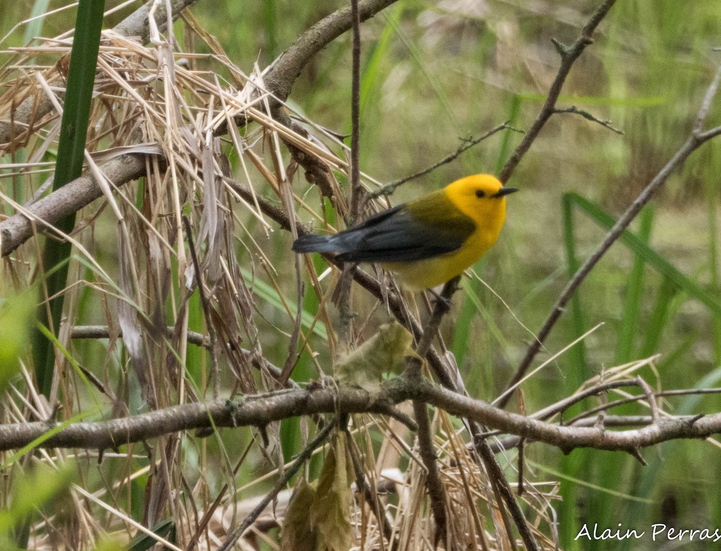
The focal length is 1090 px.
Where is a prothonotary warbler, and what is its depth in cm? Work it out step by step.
Position in the image: (425, 232)
Edges: (292, 249), (505, 211)
Span in the image = √((505 − 292)² + (249 − 211)²) = 216 px
True span ≈ 13.3 cm
Distance from the camera = focal length × true span ÷ span in the image = 1090 × 13.3 ÷ 216 = 67.1 cm
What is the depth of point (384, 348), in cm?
49.0
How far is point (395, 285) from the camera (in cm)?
62.1
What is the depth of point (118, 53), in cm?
57.2
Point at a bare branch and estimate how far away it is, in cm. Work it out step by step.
Position in the image: (439, 164)
Edges: (365, 200), (511, 126)
Span in the image = √((511 − 365)² + (200 − 126)²) = 164 px
True span ≈ 8.1 cm
Distance from the camera = focal length × true span ÷ span in the image = 1090 × 8.1 ÷ 164 = 53.8 cm
